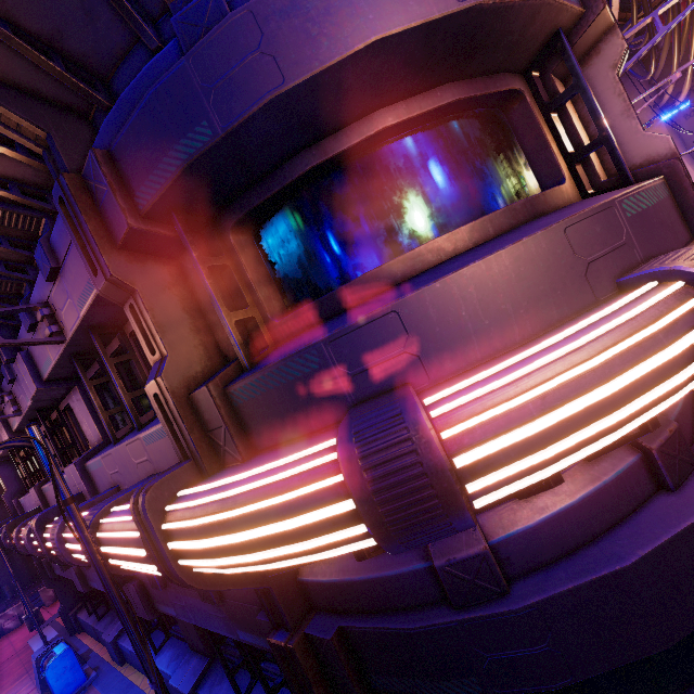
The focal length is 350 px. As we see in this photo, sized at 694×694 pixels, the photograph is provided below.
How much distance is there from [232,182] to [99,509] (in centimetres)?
380

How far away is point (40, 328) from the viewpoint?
5602 mm

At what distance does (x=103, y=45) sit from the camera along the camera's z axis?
9.91 feet

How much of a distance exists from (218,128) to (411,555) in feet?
12.2

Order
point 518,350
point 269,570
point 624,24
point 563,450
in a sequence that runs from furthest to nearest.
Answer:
point 624,24
point 269,570
point 518,350
point 563,450

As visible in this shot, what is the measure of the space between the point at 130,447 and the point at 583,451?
17.3 feet

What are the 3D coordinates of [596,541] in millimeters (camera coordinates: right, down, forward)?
(1949, 1517, 2705)

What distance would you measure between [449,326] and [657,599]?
2.40 metres

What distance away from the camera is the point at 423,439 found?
1.83 meters

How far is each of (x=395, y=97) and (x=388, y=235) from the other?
1.11 metres

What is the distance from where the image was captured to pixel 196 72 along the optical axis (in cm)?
258

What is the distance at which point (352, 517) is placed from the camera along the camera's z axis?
2.01 metres

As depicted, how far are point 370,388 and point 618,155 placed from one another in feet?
10.4

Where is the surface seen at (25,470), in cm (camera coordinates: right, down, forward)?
(-1027, 393, 1109)

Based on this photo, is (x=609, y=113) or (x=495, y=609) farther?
(x=609, y=113)

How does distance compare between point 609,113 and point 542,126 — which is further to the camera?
point 609,113

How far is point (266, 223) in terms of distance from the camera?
11.4 ft

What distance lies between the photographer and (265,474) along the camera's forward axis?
2330 millimetres

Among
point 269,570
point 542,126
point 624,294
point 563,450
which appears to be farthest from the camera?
point 542,126

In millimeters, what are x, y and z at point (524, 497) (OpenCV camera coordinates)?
(1362, 1154, 2666)

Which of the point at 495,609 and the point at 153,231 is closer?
the point at 495,609

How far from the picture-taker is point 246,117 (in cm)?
254

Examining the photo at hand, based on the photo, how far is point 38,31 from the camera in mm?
2830
